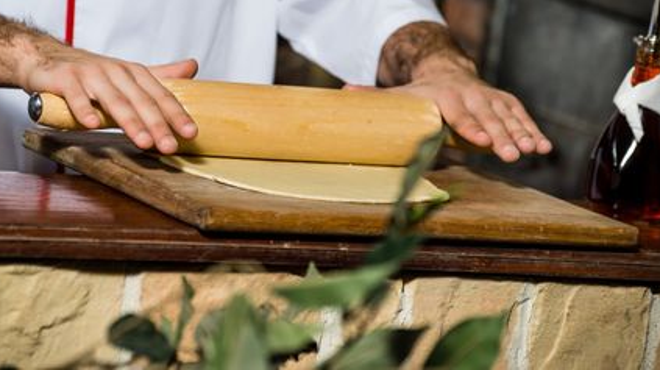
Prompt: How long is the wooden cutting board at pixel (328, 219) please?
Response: Based on the photo, the length of the wooden cutting board at pixel (328, 219) is estimated at 0.57 meters.

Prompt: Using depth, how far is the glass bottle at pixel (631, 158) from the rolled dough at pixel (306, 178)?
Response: In the real scene, the glass bottle at pixel (631, 158) and the rolled dough at pixel (306, 178) are separated by 0.35 meters, point to point.

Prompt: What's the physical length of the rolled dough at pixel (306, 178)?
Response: Tip to tip, the rolled dough at pixel (306, 178) measures about 0.27 meters.

